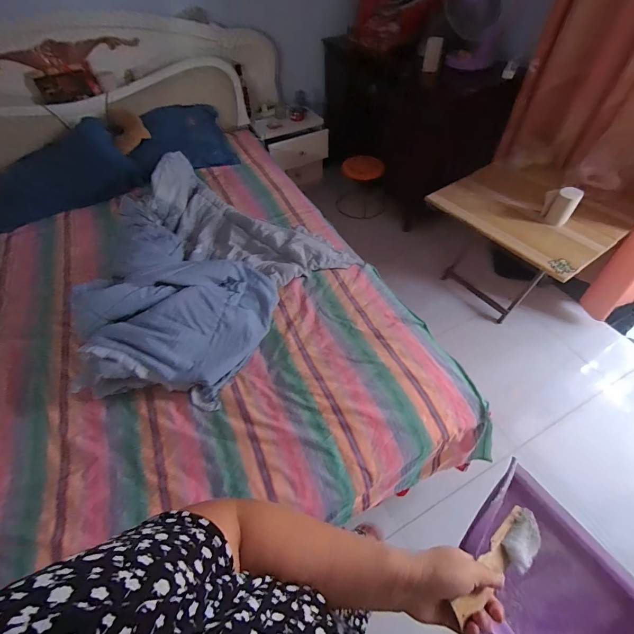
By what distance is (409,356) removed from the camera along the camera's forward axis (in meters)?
1.078

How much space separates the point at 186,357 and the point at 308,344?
386 millimetres

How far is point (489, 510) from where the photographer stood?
1.725 ft

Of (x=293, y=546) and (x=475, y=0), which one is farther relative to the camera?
(x=475, y=0)

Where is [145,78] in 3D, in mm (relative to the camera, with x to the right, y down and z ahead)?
(-902, -1259, 1759)

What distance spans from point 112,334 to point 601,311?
2116 mm

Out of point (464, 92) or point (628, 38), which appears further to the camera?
point (464, 92)

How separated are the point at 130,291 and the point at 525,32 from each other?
208.2cm

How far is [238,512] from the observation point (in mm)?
358

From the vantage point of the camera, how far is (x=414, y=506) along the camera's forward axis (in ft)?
4.172

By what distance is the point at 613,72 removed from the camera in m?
1.402

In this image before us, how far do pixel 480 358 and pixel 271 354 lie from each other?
4.317 ft

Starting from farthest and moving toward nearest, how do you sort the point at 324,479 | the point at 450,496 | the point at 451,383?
the point at 450,496
the point at 451,383
the point at 324,479

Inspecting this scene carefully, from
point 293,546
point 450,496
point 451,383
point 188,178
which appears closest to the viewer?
point 293,546

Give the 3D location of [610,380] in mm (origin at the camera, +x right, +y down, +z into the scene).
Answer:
(1513, 328, 1717)

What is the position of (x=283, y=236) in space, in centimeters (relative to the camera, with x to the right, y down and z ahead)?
(-13.6, -32.9, 137.1)

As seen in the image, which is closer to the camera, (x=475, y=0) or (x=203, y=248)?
(x=203, y=248)

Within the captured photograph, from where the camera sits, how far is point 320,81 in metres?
2.366

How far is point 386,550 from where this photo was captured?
1.162ft

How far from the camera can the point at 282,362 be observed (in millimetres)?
1087

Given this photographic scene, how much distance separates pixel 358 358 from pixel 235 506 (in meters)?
0.743

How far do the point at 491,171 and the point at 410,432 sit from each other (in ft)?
4.546

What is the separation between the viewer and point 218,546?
30.4 cm
